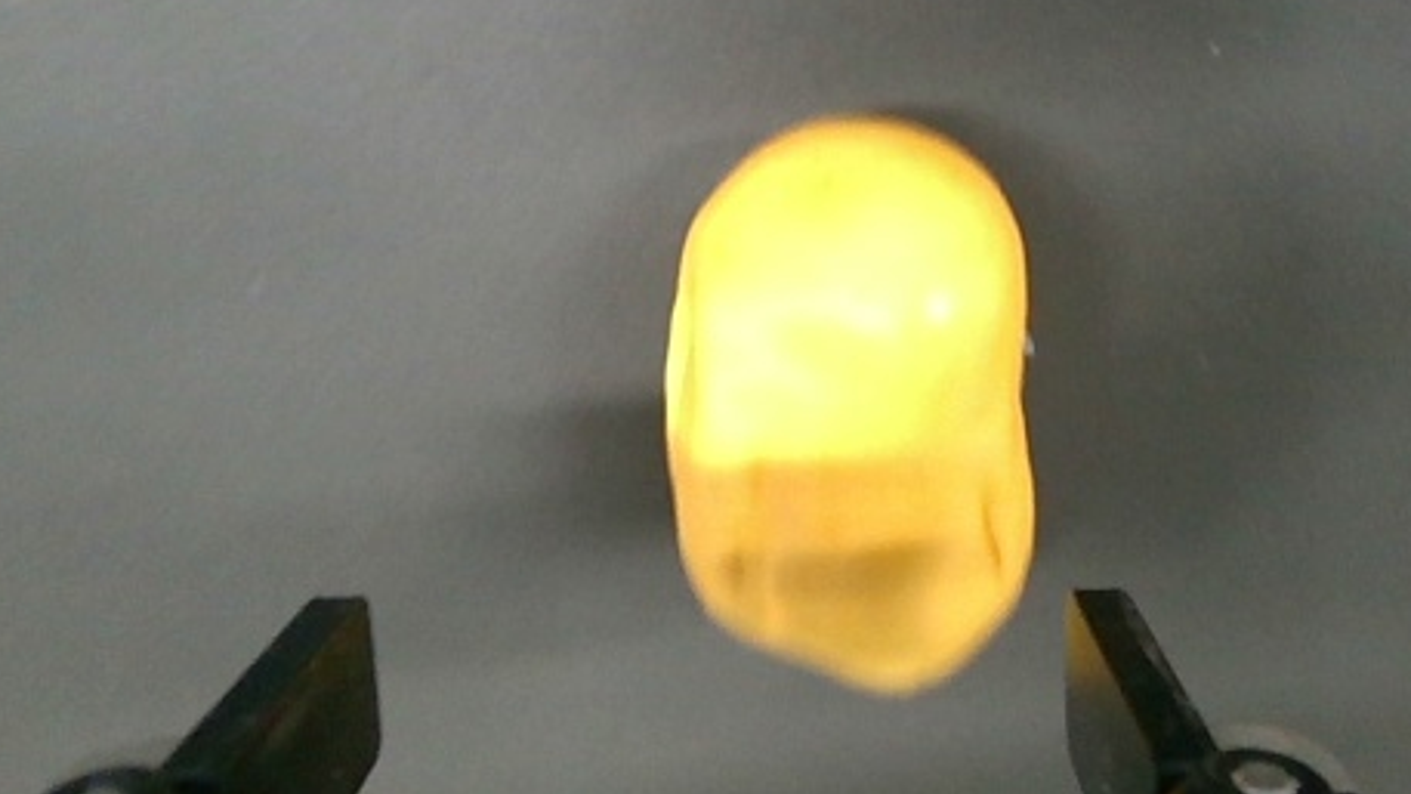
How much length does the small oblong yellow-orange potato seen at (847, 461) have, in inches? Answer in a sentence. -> The longest measurement of the small oblong yellow-orange potato seen at (847, 461) is around 3.4 inches.
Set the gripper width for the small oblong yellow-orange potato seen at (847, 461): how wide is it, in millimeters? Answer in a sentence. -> From the image, the width of the small oblong yellow-orange potato seen at (847, 461) is estimated at 52 millimeters.
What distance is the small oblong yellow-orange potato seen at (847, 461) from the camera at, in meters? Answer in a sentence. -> The small oblong yellow-orange potato seen at (847, 461) appears at a camera distance of 0.170 meters.
